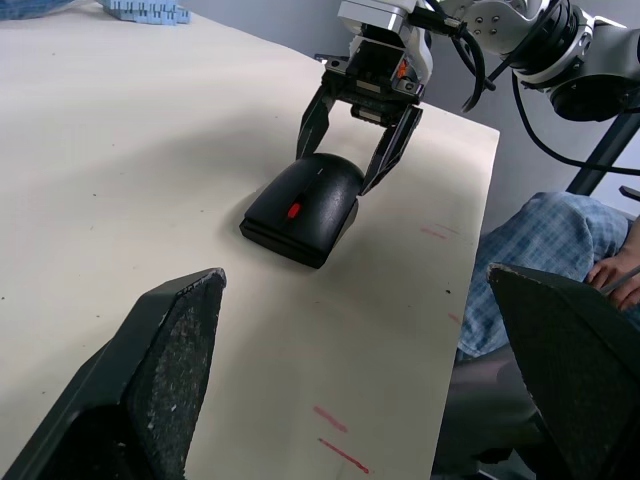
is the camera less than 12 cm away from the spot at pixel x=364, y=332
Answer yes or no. no
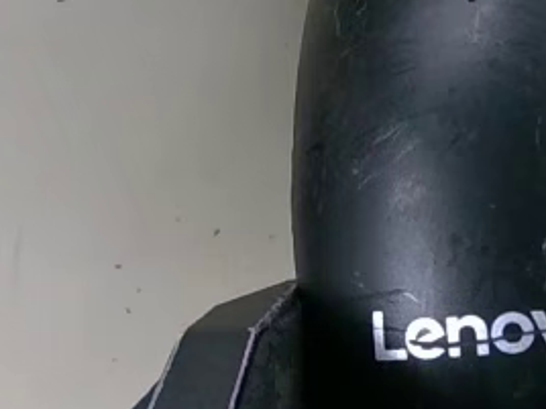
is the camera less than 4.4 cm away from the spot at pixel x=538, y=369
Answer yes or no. no
